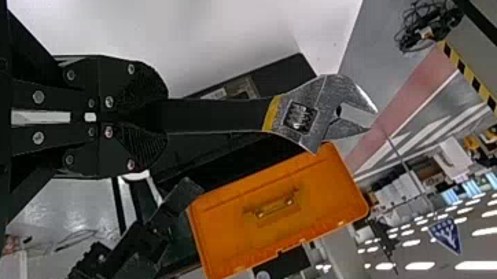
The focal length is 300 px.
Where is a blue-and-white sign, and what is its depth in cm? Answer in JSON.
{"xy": [445, 234], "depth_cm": 410.3}
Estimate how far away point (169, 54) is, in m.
0.467
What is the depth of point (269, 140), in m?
0.695
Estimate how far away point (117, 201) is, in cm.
165.2
